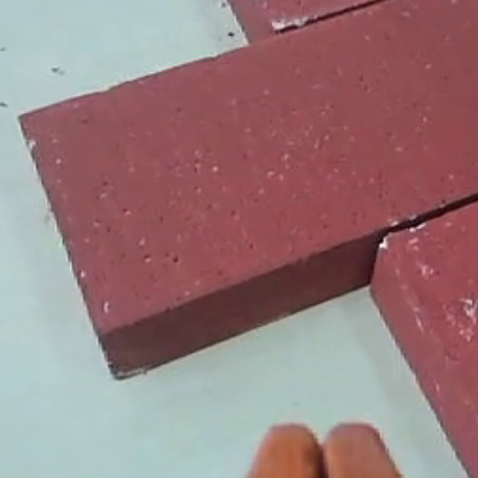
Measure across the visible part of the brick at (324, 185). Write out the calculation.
True span ~ 12.5 cm
Edges: (272, 41), (360, 284)
Apparent span = sqrt((360 - 272)**2 + (284 - 41)**2) = 258 px
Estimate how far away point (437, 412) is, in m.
0.41
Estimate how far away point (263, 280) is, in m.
0.39
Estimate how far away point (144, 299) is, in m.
0.38
